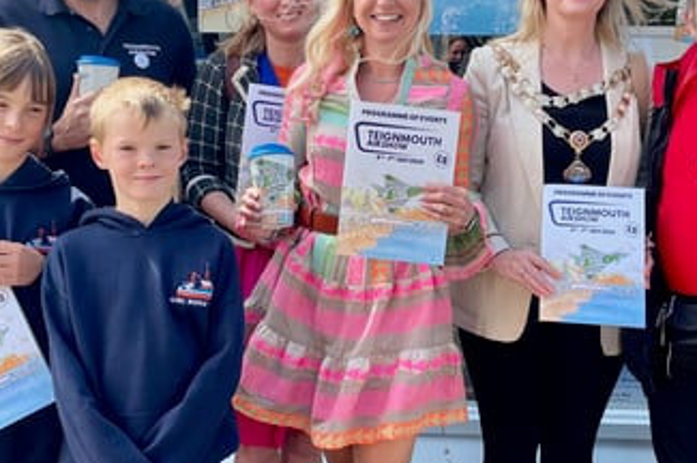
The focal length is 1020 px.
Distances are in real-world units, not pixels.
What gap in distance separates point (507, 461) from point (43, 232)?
1392mm

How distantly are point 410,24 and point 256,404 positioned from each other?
1032 millimetres

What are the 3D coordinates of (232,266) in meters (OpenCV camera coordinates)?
(-0.26, 0.08, 2.33)

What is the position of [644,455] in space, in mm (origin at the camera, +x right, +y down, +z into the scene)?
(1109, 838, 3796)

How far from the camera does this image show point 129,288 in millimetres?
2249

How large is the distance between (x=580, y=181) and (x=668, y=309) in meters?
0.40

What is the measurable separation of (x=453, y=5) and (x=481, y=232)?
1.63 meters

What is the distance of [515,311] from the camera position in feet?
8.81

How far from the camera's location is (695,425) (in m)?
2.67

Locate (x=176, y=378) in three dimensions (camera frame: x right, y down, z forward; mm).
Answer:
(-372, 318, 2260)

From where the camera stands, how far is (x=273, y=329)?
2624mm

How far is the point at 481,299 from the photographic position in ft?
8.94

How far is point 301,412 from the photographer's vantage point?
2.61m

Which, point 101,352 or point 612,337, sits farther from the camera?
point 612,337

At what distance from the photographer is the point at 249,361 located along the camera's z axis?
2.62 meters

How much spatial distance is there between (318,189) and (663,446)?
1184 mm

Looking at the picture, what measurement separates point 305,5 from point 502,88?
1.98 feet

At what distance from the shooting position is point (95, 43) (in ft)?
9.70

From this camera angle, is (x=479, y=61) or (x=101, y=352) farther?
(x=479, y=61)

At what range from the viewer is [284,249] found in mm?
2647
